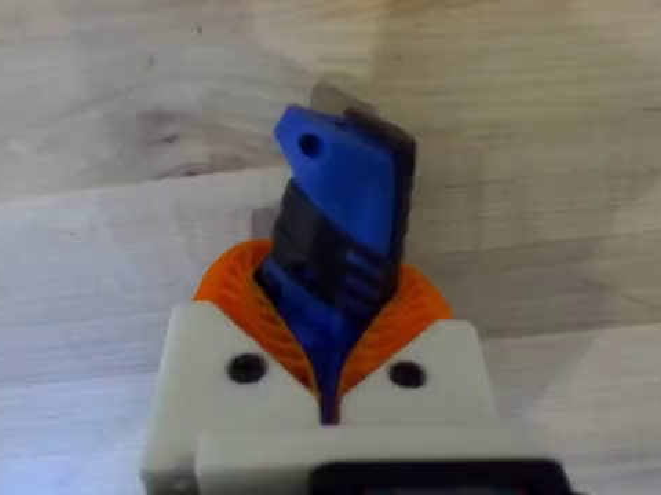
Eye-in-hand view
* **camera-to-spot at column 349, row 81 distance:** 192 millimeters.
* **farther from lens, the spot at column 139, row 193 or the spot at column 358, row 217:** The spot at column 139, row 193.
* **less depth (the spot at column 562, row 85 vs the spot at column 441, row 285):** The spot at column 562, row 85.
